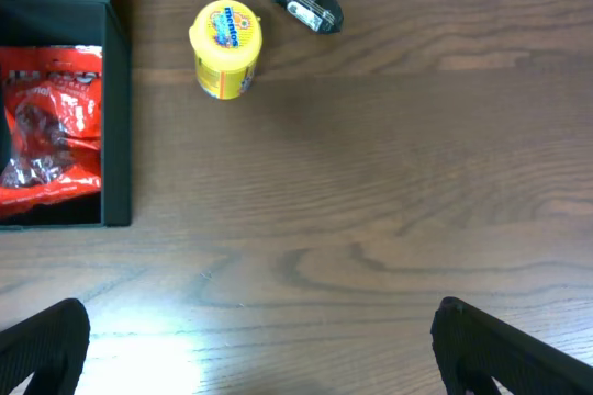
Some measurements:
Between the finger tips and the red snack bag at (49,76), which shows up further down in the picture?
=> The finger tips are further down in the picture.
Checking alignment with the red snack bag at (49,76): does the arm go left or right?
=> With the gripper as reference, the red snack bag at (49,76) sits to the left.
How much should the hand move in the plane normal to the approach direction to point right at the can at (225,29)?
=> To center the can at (225,29) on the tool axis, the gripper moves 2.7cm to the left and 7.5cm up.
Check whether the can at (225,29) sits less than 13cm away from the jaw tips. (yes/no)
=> No.
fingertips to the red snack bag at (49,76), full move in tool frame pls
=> The TCP reaches the red snack bag at (49,76) after a tool-frame translation of 18.4cm to the left, 3.8cm up and 25.3cm forward.
